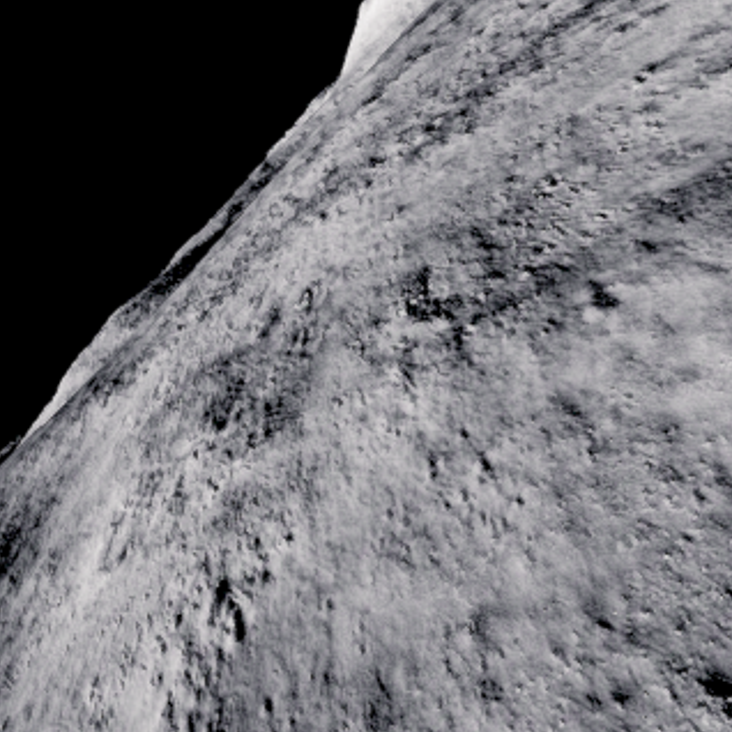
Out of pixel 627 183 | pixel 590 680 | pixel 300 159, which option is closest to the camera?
pixel 590 680

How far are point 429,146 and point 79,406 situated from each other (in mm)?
56916

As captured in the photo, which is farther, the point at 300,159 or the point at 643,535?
the point at 300,159

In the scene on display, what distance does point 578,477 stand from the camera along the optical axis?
1226cm

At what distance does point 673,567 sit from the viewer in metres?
9.83

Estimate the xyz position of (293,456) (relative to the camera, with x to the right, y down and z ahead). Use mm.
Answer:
(-1979, 2557, 21970)

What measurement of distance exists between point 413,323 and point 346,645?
32.4 feet

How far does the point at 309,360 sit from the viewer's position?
26703mm

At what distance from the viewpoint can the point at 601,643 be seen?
1001 centimetres

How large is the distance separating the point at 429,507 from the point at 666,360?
219 inches

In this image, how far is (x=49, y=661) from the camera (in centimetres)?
2844

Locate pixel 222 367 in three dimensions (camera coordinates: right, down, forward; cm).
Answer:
(-697, -9, 3795)

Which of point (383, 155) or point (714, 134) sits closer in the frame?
point (714, 134)

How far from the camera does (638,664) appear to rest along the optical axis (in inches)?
370

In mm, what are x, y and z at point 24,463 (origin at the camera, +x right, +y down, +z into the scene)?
(-33042, 9248, 77511)

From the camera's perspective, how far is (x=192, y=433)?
110ft

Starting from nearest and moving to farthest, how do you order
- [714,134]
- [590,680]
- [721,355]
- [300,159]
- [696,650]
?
[696,650] < [590,680] < [721,355] < [714,134] < [300,159]

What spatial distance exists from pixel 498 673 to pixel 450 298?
457 inches

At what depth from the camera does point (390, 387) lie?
65.4 ft

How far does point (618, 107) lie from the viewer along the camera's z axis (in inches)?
791

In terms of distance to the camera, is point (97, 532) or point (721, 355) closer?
point (721, 355)

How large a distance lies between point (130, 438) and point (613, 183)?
37.5 meters

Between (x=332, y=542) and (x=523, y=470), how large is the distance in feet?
18.0
